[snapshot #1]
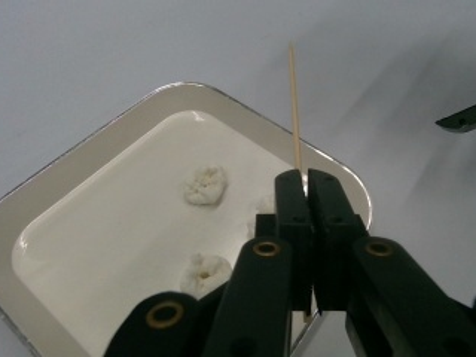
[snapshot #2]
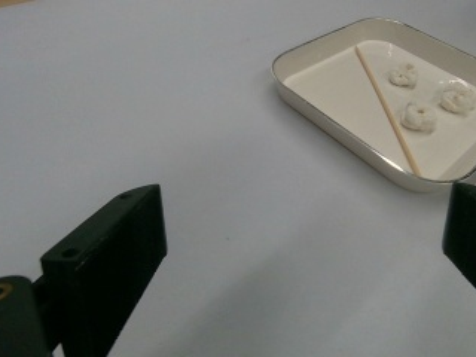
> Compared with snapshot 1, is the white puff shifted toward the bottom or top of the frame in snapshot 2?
top
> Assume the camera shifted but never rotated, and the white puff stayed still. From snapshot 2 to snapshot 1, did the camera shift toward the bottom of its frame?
no
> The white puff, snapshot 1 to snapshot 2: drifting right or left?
right
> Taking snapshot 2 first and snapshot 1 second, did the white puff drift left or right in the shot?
left
